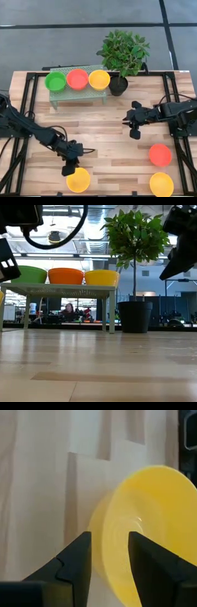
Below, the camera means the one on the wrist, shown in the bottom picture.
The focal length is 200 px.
The depth of the yellow mini bowl near (160, 530) is 21 centimeters.
The depth of pixel (116, 509) is 19 centimeters.
In this photo, of pixel (83, 538) and pixel (81, 451), the one closer to the camera is pixel (83, 538).
Relative to the camera, pixel (83, 509) sits at a depth of 18 centimeters.
The segment joining pixel (120, 507) and the yellow mini bowl near (160, 530) has a length of 5 centimeters.
In the real scene, pixel (83, 509) and pixel (83, 538) are separated by 9 centimeters, point to point.
From pixel (81, 451) to pixel (176, 547) it is 13 centimeters.
